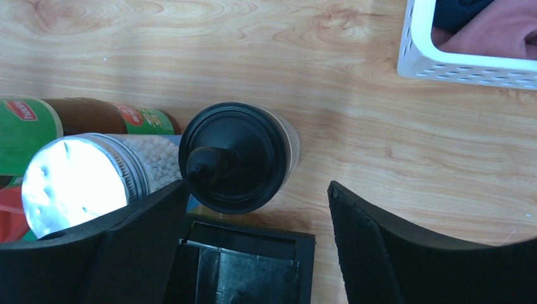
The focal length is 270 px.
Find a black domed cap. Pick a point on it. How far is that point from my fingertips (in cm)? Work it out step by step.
Where the fingertips would meet: pixel (255, 186), depth ≈ 14.9 cm
Black domed cap: pixel (233, 147), depth ≈ 14.4 cm
Ahead = object depth - fingertip depth = 14.4 - 14.9 = -0.5 cm
Right of the fingertips ≈ -1.1 cm
Down from the fingertips ≈ -2.1 cm
Straight-line distance = sqrt(ahead^2 + right^2 + down^2) = sqrt((-0.5)^2 + (-1.1)^2 + (-2.1)^2) = 2.4 cm
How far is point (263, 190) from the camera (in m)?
0.14
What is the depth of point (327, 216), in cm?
24.8
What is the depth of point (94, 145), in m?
0.12
